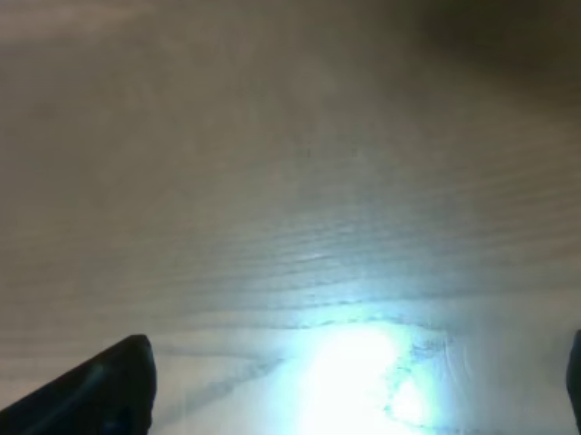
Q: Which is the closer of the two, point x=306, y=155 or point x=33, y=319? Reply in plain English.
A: Looks like point x=306, y=155.
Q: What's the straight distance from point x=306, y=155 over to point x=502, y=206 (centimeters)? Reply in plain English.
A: About 9.2 centimetres.
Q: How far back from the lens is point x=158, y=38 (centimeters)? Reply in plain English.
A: 23.9 centimetres from the camera.
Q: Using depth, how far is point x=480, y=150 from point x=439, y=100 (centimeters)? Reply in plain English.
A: approx 2.9 centimetres
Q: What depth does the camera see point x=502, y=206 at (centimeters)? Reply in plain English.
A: It's roughly 20.1 centimetres from the lens.
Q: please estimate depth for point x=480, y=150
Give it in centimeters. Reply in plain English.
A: About 20.0 centimetres.
